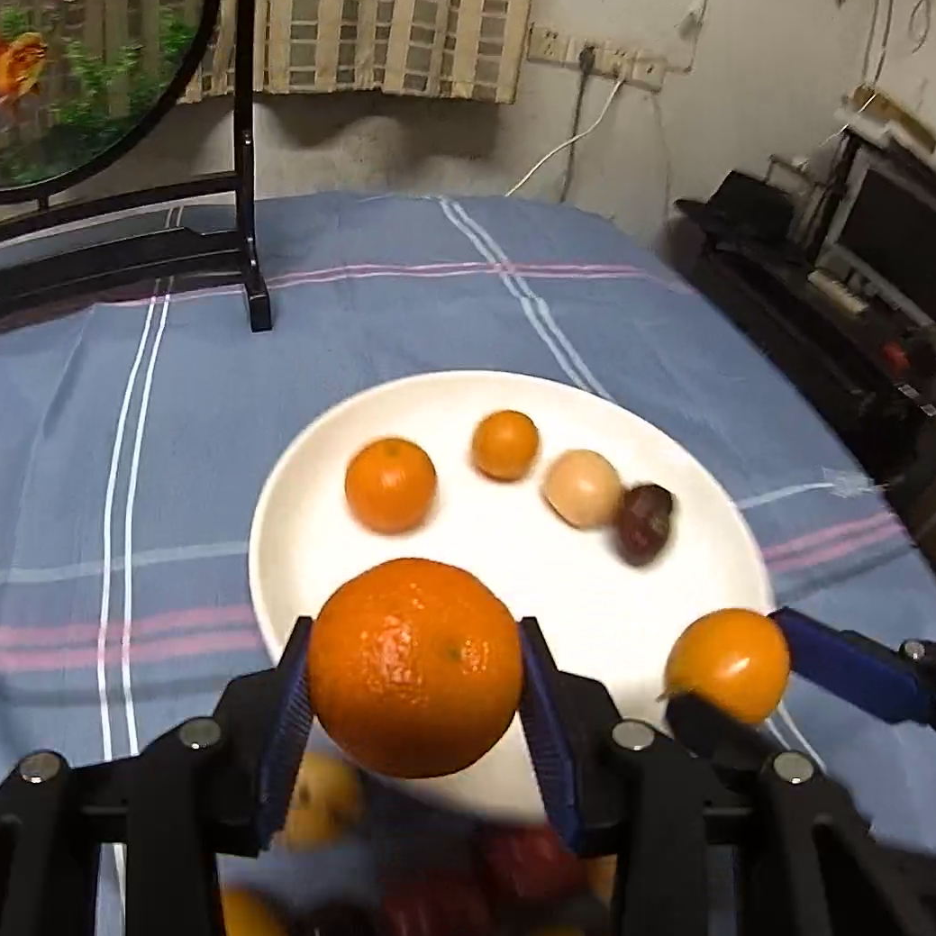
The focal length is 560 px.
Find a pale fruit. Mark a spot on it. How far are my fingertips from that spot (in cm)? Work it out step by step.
Where the fingertips would meet: at (412, 632), depth ≈ 13.1 cm
Pale fruit: at (584, 489), depth ≈ 27.9 cm
Ahead = object depth - fingertip depth = 27.9 - 13.1 = 14.8 cm
Right of the fingertips ≈ 8.9 cm
Down from the fingertips ≈ -3.4 cm
Straight-line distance = √(ahead² + right² + down²) = √(14.8² + 8.9² + (-3.4)²) = 17.6 cm
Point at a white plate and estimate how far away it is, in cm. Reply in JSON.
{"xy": [307, 494], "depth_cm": 26.8}
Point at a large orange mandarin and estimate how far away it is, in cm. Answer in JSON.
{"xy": [415, 665], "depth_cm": 9.3}
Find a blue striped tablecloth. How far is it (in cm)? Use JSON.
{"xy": [10, 476], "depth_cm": 27.6}
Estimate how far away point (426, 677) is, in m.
0.092
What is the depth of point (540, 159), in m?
1.003
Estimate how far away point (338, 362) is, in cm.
37.6
